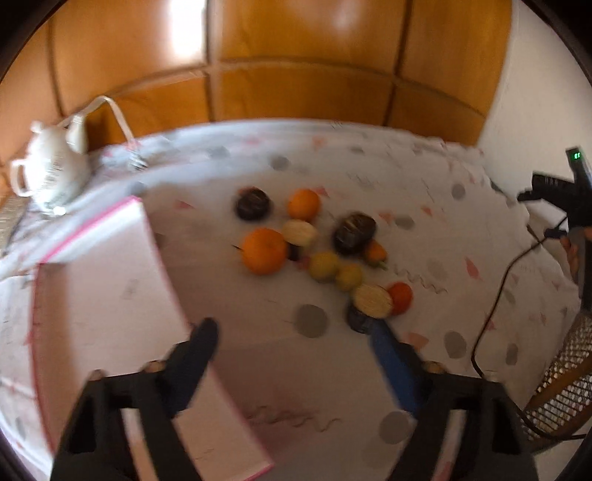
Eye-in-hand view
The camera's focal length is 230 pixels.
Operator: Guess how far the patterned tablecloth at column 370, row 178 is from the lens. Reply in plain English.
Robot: 33.5 cm or so.
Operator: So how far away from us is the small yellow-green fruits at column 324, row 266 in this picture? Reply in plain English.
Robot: 19.9 cm or so.
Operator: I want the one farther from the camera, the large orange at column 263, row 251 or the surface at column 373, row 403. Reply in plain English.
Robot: That's the large orange at column 263, row 251.
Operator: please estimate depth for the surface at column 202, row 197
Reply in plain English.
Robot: Close to 27.0 cm.
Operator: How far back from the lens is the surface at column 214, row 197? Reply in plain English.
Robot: Its depth is about 27.2 cm.
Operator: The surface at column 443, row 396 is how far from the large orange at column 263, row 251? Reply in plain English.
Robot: They're about 16.2 cm apart.
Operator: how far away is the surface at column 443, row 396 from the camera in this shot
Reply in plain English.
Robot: It's about 5.1 cm away.
